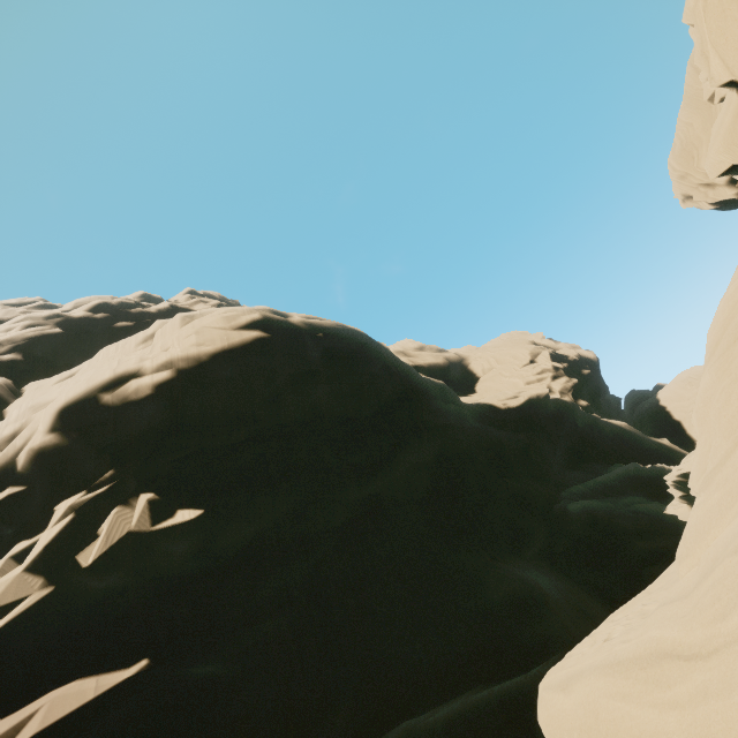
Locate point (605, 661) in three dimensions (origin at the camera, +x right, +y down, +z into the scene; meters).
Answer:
(3.77, 4.65, 5.87)

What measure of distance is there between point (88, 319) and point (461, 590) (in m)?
48.9

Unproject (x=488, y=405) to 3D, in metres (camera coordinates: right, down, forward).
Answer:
(14.07, 4.28, 43.50)

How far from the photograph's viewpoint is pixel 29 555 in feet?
59.0

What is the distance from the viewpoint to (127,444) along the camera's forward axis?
2167 centimetres

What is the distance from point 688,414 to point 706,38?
190 feet

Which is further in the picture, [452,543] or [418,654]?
[452,543]

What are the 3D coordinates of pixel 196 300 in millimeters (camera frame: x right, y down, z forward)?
(-26761, -10651, 57281)

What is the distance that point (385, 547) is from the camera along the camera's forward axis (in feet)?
77.2

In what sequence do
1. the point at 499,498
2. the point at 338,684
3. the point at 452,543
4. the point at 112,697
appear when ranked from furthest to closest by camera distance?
the point at 499,498 → the point at 452,543 → the point at 338,684 → the point at 112,697

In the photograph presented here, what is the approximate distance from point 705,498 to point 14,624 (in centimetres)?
2523

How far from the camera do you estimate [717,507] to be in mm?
6699

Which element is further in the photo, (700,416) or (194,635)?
(194,635)

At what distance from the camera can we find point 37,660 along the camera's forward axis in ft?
51.8

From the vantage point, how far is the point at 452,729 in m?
19.7

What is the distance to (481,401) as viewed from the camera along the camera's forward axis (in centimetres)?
4559

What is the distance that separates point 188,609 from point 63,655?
513 centimetres

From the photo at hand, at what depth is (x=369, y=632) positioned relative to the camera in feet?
61.5

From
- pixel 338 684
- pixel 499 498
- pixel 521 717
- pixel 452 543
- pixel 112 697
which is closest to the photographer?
pixel 112 697

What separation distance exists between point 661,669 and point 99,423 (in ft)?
85.0

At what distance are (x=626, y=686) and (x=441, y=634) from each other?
17028mm

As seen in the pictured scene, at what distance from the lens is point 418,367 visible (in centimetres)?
6544

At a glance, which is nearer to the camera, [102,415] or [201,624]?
[201,624]
